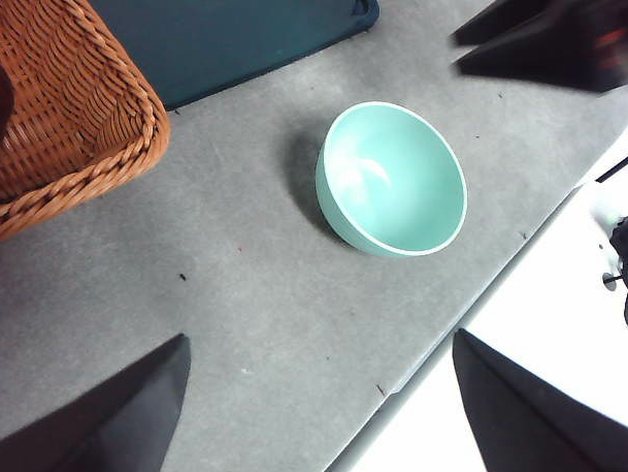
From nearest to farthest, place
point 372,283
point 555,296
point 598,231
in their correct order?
point 372,283
point 555,296
point 598,231

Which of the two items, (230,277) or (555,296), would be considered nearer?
(230,277)

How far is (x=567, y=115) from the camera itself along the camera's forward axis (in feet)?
1.78

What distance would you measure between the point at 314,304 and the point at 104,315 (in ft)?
0.45

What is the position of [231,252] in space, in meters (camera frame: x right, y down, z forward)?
(-0.057, 0.011, 0.325)

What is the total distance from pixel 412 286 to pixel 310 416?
13.2cm

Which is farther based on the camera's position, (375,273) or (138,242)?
(375,273)

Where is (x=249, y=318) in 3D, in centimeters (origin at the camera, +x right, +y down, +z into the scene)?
(-4.3, 5.5, 31.5)

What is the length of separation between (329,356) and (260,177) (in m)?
0.14

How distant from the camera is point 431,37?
49.0cm

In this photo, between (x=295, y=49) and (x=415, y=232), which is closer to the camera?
(x=415, y=232)

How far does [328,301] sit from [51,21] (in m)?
0.25

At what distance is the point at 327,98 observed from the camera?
15.99 inches

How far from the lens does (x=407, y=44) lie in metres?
0.47

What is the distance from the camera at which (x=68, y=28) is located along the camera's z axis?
27.4 cm

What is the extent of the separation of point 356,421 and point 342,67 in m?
0.30

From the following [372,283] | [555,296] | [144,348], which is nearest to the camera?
[144,348]

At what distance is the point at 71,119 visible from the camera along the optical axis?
29.8 centimetres

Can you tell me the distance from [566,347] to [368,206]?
0.736ft

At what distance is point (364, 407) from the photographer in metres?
0.33

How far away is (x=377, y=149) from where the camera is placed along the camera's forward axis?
0.39 m

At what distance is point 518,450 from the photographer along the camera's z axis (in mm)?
88

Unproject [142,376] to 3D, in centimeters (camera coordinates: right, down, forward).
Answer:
(-3.5, 2.9, 9.8)
